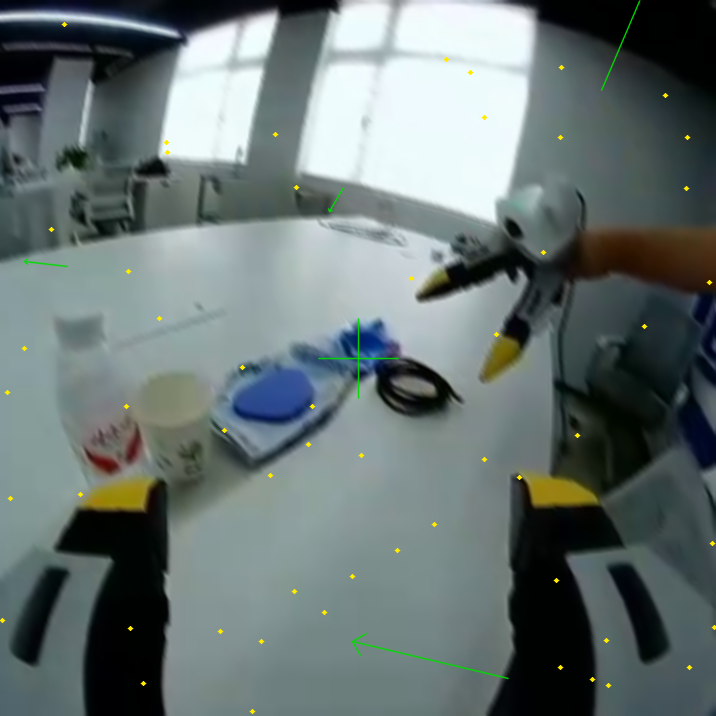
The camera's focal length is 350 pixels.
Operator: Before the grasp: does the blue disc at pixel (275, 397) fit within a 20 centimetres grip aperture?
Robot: yes
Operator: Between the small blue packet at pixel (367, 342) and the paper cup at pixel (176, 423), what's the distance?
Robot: 37.0 centimetres
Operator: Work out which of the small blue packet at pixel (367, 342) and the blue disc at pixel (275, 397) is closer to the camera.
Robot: the blue disc
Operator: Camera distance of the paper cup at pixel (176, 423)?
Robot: 23.6 centimetres
